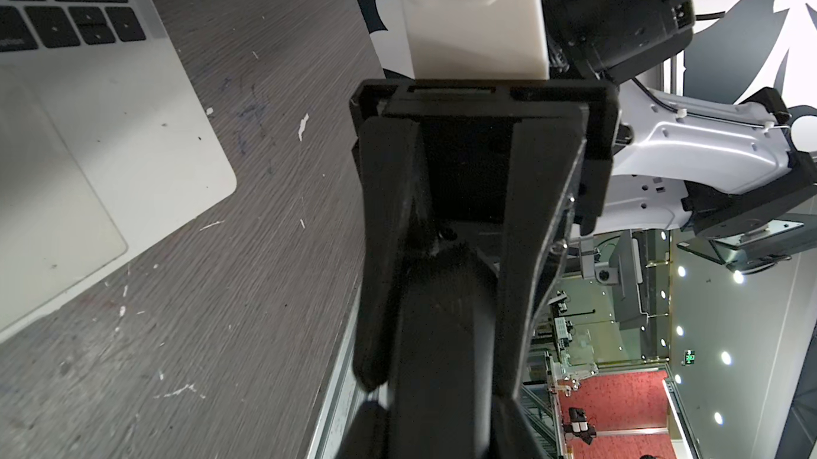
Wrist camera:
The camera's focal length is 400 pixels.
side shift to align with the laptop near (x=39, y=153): left: 16.7 cm
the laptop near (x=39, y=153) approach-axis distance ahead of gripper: 9.7 cm
